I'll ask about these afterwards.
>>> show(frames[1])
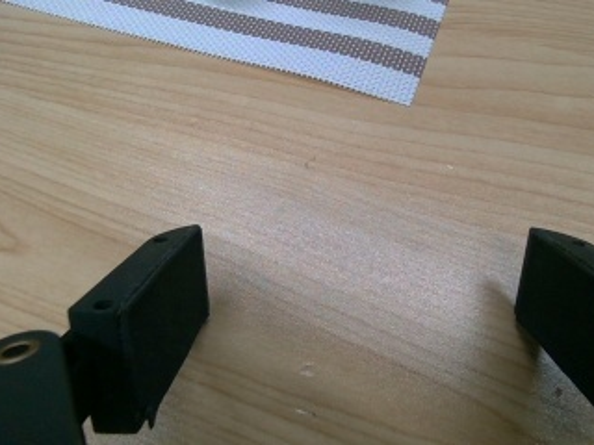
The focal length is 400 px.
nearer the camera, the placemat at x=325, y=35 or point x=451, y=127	Point x=451, y=127
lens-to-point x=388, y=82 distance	6 inches
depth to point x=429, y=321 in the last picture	4 inches
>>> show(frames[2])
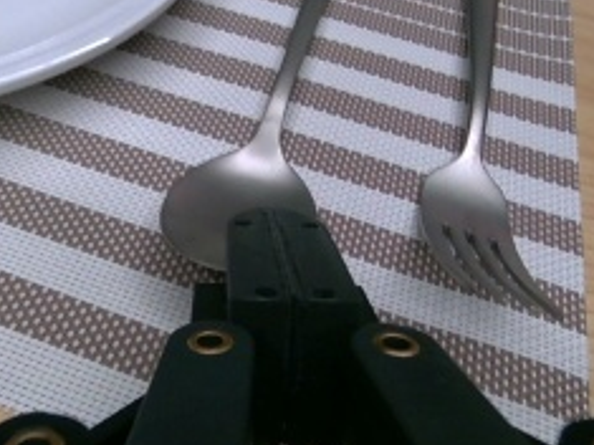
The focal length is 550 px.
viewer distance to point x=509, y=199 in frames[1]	5 inches
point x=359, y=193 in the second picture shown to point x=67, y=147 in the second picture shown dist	3 inches
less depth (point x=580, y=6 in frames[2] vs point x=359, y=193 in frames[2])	Point x=359, y=193 in frames[2]
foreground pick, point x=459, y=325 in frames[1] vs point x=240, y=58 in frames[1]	Point x=459, y=325 in frames[1]
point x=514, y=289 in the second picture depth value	5 inches
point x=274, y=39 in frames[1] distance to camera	6 inches
